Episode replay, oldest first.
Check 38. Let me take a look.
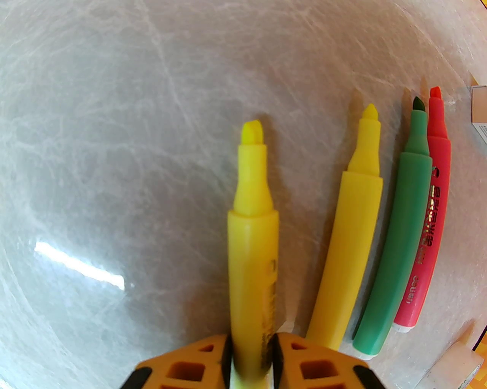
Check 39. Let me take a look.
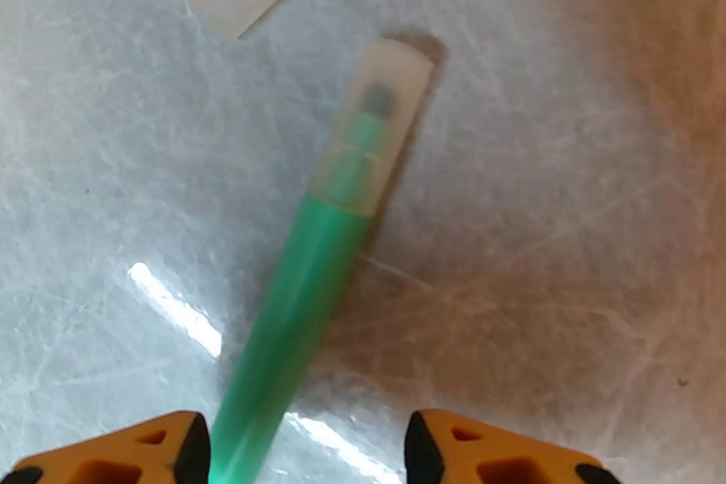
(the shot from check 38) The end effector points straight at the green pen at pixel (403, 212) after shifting 6.0 cm right and 4.4 cm up.
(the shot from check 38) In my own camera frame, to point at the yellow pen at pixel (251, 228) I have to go up.
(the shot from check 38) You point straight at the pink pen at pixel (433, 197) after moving 7.8 cm right and 4.9 cm up.
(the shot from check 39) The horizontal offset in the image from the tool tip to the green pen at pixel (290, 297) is 0.3 cm left.
